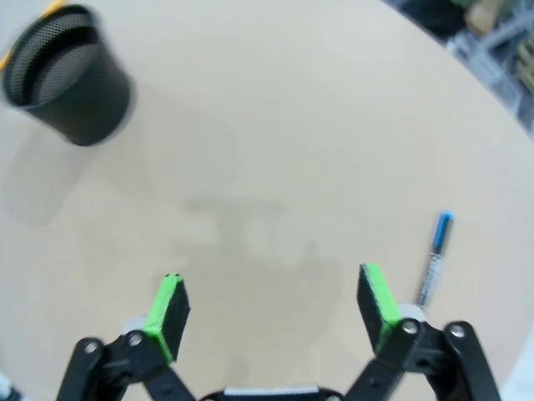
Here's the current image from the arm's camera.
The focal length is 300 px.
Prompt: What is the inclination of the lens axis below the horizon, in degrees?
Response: Approximately 80 degrees.

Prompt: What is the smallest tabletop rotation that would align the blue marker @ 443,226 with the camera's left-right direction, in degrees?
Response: Approximately 74 degrees.

